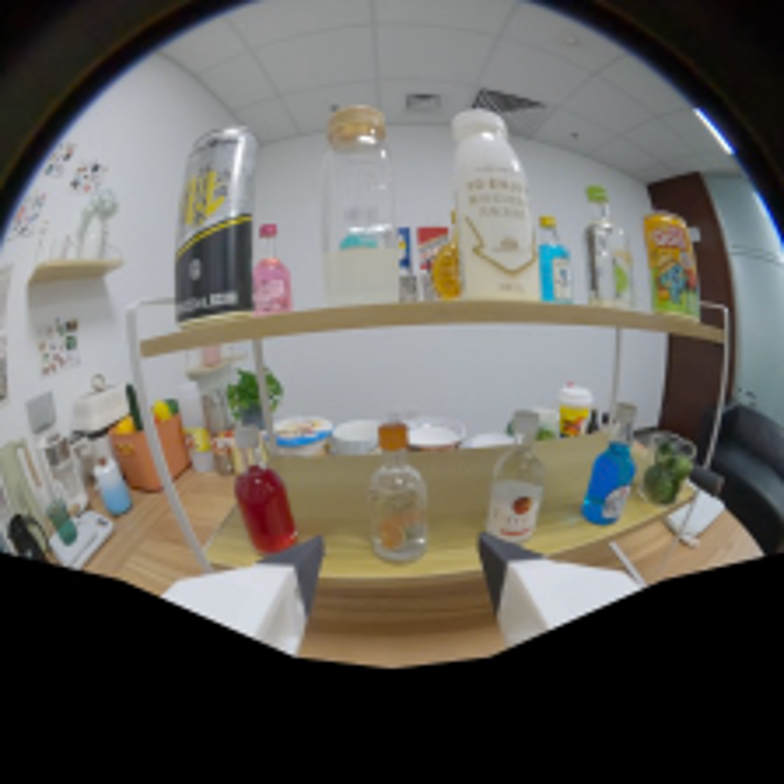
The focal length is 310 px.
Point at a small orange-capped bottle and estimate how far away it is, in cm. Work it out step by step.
Position in the image: (397, 495)
Edge pixels: (369, 491), (425, 491)
Apparent size = 425 - 369 = 56 px
Actual size ≈ 3.5 cm
Depth = focal length × actual size / apparent size = 310 × 3.5 / 56 = 19.4 cm
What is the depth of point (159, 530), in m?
0.40
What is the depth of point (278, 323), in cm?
13.7
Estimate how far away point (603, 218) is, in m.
0.15
